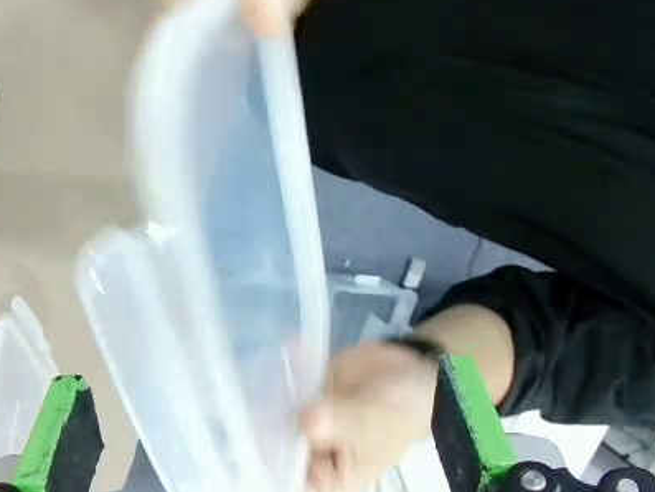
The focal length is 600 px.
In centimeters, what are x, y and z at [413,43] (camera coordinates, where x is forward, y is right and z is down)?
(48.6, 7.5, -16.9)

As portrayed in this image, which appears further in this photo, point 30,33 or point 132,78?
point 132,78

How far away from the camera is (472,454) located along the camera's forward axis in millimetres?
107

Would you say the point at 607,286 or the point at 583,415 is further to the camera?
the point at 583,415

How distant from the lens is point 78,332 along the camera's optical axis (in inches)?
21.49

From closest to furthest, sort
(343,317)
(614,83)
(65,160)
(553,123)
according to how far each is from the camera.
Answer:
(614,83)
(553,123)
(65,160)
(343,317)

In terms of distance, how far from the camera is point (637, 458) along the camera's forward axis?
2505 millimetres

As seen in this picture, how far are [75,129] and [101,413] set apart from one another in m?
0.307

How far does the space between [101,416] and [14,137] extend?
1.032ft

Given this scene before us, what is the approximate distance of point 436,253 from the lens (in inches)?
82.51

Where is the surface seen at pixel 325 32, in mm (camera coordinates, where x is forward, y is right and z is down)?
(563, 2, -208)

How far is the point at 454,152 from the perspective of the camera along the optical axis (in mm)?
490

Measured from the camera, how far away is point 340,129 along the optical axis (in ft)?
1.923

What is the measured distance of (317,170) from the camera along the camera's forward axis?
1708mm

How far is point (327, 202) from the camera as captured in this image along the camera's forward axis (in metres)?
1.768

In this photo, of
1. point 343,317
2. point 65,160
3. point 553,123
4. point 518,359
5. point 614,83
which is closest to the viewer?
point 614,83

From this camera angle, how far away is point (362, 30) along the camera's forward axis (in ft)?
1.725

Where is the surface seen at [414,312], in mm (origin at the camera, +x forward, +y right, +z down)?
(2118, 313, 236)

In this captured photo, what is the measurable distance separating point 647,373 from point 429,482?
69.1 cm

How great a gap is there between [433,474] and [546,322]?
2.160 ft

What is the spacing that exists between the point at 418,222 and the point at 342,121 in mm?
1445

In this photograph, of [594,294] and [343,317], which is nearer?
[594,294]

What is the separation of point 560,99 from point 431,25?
12.9cm
